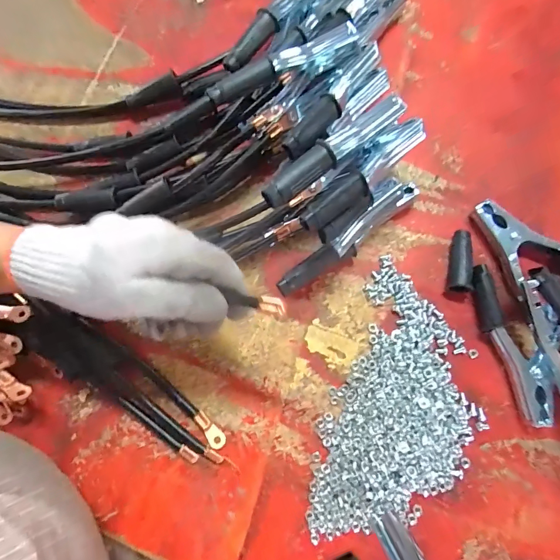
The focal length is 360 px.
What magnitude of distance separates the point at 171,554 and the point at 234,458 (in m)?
0.091

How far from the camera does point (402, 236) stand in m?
0.376

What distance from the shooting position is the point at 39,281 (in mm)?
218

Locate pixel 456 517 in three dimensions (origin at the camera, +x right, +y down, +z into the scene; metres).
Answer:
(0.152, 0.205, 0.315)

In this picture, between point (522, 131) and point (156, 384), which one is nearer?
point (156, 384)

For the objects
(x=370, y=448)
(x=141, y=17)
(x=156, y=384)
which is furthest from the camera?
(x=141, y=17)

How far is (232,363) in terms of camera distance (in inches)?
13.84

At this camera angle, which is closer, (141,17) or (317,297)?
(317,297)

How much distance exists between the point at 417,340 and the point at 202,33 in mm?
462

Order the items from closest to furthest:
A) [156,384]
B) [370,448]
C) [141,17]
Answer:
[370,448] → [156,384] → [141,17]

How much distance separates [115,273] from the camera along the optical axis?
21.5cm

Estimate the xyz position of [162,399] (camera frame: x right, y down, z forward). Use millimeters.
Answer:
(-111, 113, 346)

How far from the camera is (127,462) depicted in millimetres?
335

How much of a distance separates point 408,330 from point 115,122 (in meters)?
0.396

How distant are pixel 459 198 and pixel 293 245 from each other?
0.183 meters

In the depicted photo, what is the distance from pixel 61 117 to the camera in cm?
42.2

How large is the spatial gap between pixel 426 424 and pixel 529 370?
10.4cm

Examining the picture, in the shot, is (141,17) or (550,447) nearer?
(550,447)

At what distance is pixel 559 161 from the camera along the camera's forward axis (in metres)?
0.394

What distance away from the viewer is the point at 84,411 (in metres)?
0.347

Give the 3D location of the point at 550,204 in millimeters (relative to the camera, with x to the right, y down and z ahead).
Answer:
(287, -80, 388)

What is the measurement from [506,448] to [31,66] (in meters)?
0.669

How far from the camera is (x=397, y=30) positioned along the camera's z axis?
439 mm
